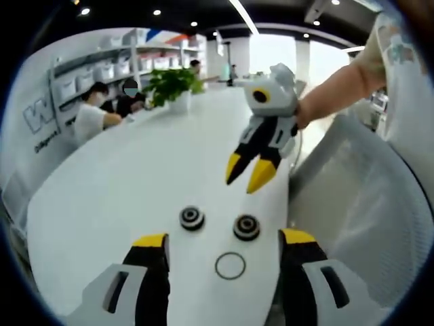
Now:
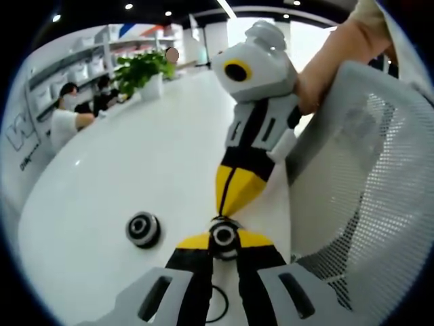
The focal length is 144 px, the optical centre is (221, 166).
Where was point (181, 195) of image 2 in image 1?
[217, 198]
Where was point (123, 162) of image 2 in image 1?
[165, 168]
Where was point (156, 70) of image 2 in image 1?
[187, 87]
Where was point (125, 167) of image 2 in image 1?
[167, 173]
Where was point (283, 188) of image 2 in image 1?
[284, 200]
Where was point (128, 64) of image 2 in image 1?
[160, 77]
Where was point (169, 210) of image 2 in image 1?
[209, 207]
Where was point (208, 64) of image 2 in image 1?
[230, 81]
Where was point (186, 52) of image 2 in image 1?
[208, 65]
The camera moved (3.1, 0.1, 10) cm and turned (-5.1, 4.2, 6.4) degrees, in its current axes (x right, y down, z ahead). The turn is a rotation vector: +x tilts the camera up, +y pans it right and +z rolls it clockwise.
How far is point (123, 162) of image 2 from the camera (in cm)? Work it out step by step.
Match in image 1: (165, 168)
Lens distortion: too large to triangulate
Depth by eye ≈ 25.4 cm
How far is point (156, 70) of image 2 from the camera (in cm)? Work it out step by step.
Match in image 1: (187, 87)
Lens distortion: too large to triangulate
Depth by eye ≈ 54.7 cm
